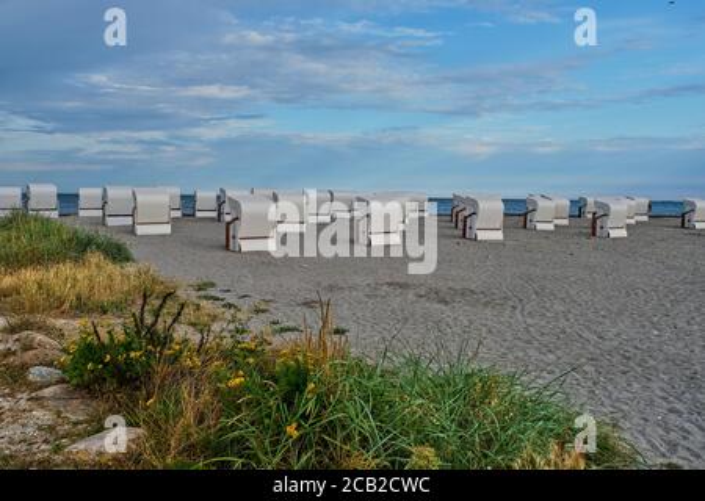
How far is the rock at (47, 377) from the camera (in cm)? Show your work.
Edge pixels: (26, 374), (64, 377)
Real size ≈ 29.4 cm
Size in pixels = sqrt((64 - 26)^2 + (377 - 374)^2) = 38 px
Focal length ≈ 680 px
Distance = focal length * real size / size in pixels = 680 * 29.4 / 38 = 526.1 cm
